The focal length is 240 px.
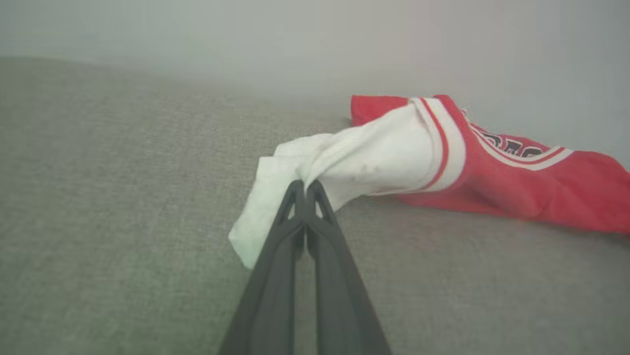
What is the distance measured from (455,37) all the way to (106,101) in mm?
397

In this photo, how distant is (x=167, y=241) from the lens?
12.6 centimetres

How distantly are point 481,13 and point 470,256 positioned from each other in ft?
0.99

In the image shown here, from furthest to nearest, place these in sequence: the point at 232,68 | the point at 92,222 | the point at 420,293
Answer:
the point at 232,68 > the point at 420,293 > the point at 92,222

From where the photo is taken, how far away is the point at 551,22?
0.29m

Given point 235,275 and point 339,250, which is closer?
point 339,250

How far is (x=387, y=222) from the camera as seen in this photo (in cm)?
17.6

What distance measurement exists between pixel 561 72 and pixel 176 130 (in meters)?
0.51

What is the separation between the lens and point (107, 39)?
33.7cm

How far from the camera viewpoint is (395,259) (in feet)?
0.51

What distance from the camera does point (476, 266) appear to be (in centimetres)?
16.8

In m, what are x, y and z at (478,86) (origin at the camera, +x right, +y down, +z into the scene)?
(0.253, -0.128, 0.363)

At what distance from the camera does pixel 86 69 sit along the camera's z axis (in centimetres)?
21.5

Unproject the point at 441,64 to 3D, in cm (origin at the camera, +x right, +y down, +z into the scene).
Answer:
(18.5, -15.1, 34.2)

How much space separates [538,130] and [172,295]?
57.1 centimetres

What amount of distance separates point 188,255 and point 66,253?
2.18 inches

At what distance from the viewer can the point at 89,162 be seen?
5.74 inches

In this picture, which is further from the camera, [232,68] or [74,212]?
[232,68]

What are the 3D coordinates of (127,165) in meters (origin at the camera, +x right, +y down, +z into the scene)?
(-0.118, -0.003, 0.151)

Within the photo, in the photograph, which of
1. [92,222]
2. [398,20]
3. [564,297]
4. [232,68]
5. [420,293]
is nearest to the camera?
[92,222]

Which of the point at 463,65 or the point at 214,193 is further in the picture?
the point at 463,65

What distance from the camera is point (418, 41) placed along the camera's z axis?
322 mm

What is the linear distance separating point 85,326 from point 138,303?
0.02m
